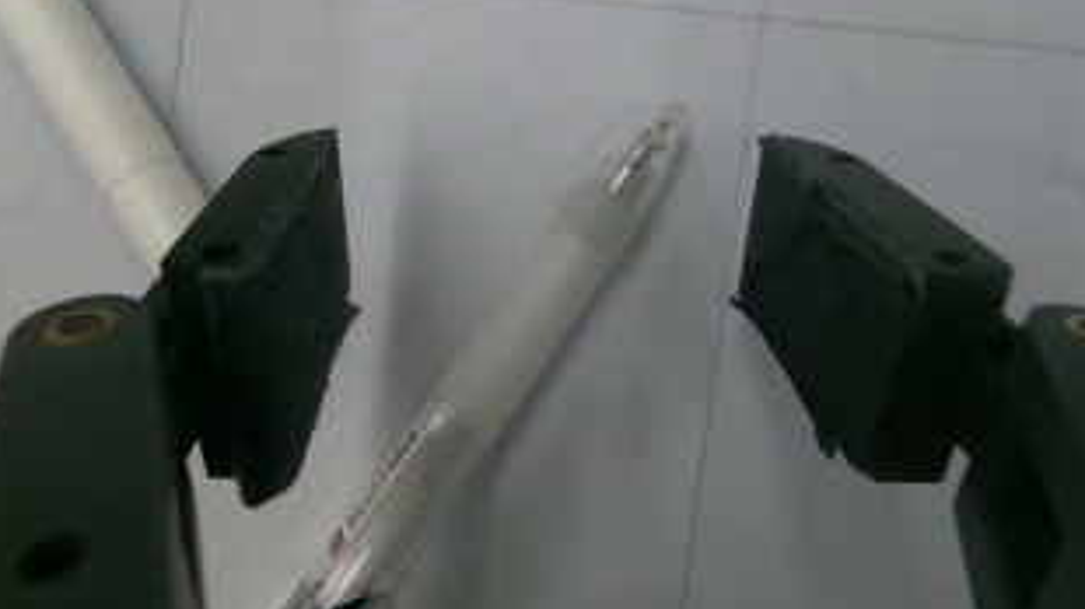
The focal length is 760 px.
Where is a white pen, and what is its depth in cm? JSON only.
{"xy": [516, 341], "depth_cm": 11.2}
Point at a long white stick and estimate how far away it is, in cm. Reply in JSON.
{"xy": [103, 113], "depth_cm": 11.9}
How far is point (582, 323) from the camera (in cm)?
11.9
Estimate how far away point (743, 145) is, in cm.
11.6
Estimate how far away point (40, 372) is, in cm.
6.8
